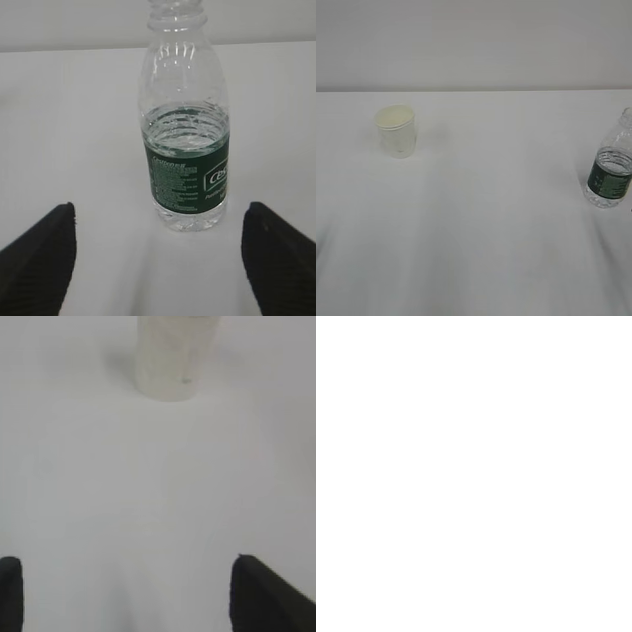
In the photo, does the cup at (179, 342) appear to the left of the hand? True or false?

False.

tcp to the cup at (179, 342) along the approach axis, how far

22.1 centimeters from the fingertips.

